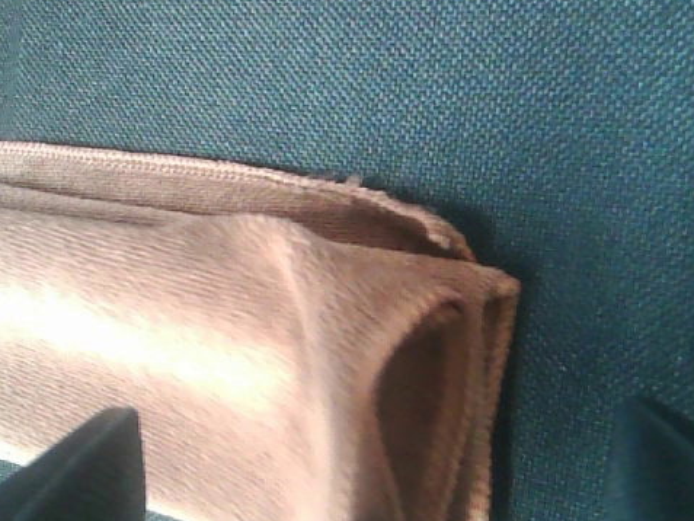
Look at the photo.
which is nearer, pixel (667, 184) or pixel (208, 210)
That would be pixel (667, 184).
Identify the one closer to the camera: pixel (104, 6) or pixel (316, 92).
The closer one is pixel (316, 92).
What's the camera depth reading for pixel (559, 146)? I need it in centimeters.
Maybe 15.3 centimeters.
